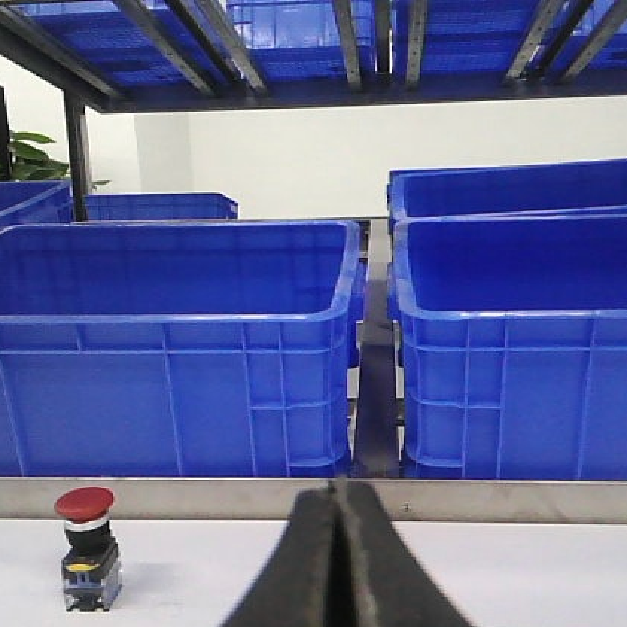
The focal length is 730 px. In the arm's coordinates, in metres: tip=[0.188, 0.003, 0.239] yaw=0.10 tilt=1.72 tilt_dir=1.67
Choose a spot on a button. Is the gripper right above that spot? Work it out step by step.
Button: at (88, 545)
Where the gripper would land: below the image
Error right in the image ~ -0.173 m
Error up in the image ~ 0.343 m
Image right, in the arm's axes = (cos(yaw), sin(yaw)) = (cos(0.10), sin(0.10)) = (0.995, 0.100)
Image up, in the arm's axes = (-sin(yaw), cos(yaw)) = (-0.100, 0.995)
Move = error right * image right + error up * image up = -0.173 * (0.995, 0.100) + 0.343 * (-0.100, 0.995) = (-0.206, 0.324) m
Target = tip + move = (0.188, 0.003) + (-0.206, 0.324) = (-0.018, 0.327) m
Distance to move = sqrt((-0.206)**2 + 0.324**2) = 0.384 m
Lined up (within 0.02 m)? 0.384 >= 0.02, so no
